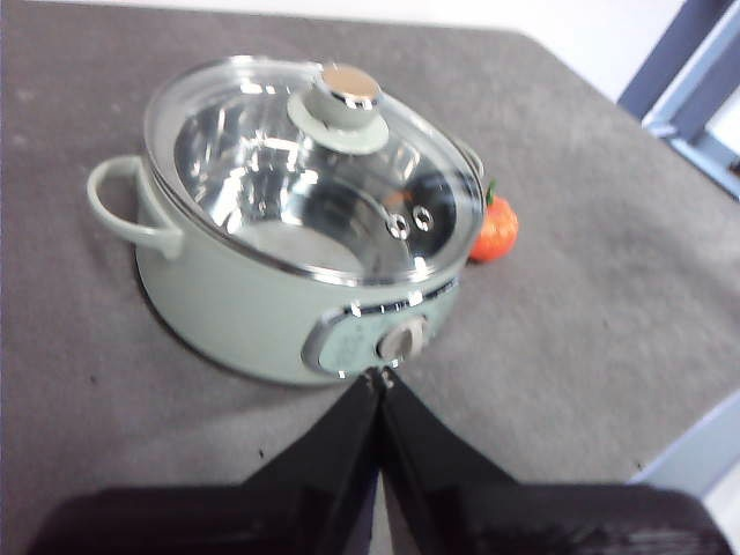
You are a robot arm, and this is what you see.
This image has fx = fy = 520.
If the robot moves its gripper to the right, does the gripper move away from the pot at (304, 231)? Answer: yes
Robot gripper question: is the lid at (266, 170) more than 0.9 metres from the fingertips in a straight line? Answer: no
